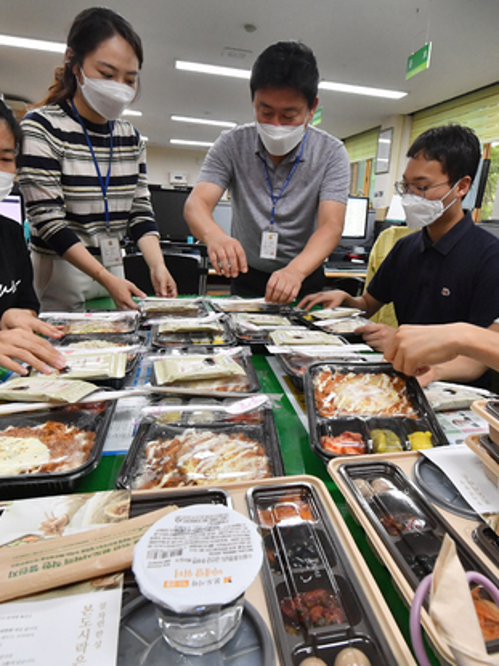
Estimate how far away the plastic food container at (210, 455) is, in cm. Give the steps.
Edges: (124, 458), (281, 458)
Real size ≈ 27.9 cm
Apparent size = 281 - 124 = 157 px
Focal length ≈ 430 px
Distance = focal length · real size / apparent size = 430 · 27.9 / 157 = 76.4 cm
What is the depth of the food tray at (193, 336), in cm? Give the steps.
Edges: (151, 336), (234, 335)
Real size ≈ 26.4 cm
Apparent size = √((234 - 151)² + (336 - 335)²) = 83 px
Distance = focal length · real size / apparent size = 430 · 26.4 / 83 = 136.8 cm
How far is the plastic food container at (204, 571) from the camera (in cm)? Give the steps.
Edges: (196, 504), (196, 655)
Real size ≈ 13.9 cm
Apparent size = 655 - 504 = 151 px
Distance = focal length · real size / apparent size = 430 · 13.9 / 151 = 39.6 cm
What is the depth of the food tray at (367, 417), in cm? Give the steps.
Edges: (309, 439), (447, 439)
Real size ≈ 29.0 cm
Apparent size = 447 - 309 = 138 px
Distance = focal length · real size / apparent size = 430 · 29.0 / 138 = 90.4 cm
